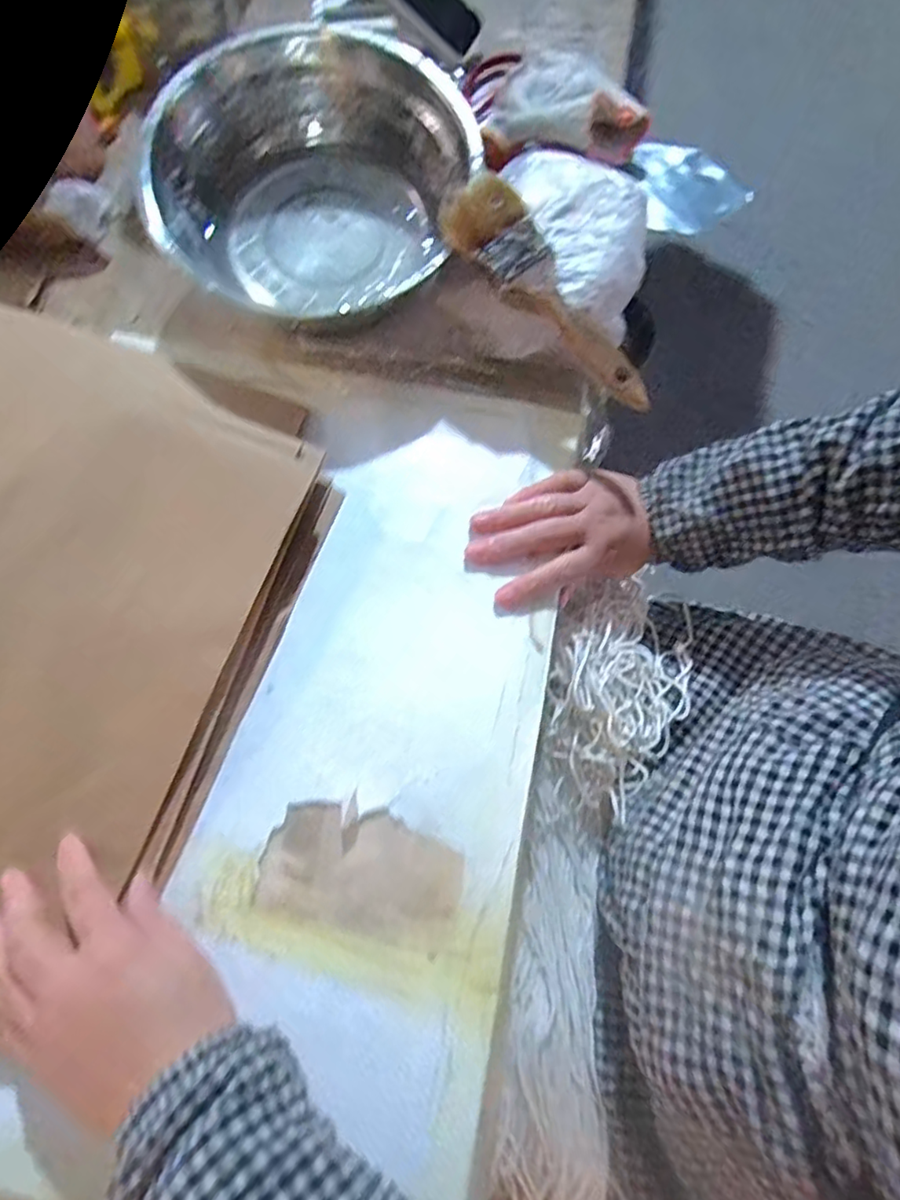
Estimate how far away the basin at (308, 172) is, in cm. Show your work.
Edge pixels: (138, 161), (482, 159)
Real span across the line of sight ≈ 27.4 cm
Span in pixels = √((482 - 138)² + (161 - 159)²) = 344 px
Focal length ≈ 600 px
Depth = focal length · real span / span in pixels = 600 · 27.4 / 344 = 47.8 cm
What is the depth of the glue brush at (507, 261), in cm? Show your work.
Edge pixels: (471, 178), (638, 411)
Real span across the line of sight ≈ 19.2 cm
Span in pixels = √((638 - 471)² + (411 - 178)²) = 287 px
Depth = focal length · real span / span in pixels = 600 · 19.2 / 287 = 40.1 cm
